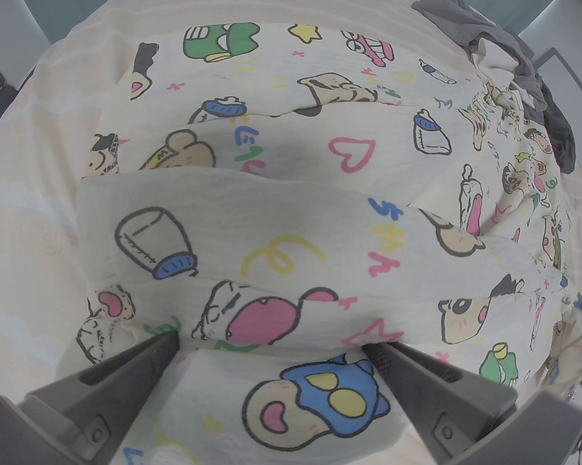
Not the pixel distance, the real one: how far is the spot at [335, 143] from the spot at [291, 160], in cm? It's about 2.4 centimeters.
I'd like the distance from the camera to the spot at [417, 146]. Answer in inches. Somewhere near 3.8 inches.
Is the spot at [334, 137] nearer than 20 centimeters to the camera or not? Yes.
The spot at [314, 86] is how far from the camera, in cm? I'd say 9.7 centimeters.
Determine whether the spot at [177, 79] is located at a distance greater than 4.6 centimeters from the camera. Yes.
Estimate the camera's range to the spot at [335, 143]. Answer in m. Roughly 0.086 meters from the viewpoint.
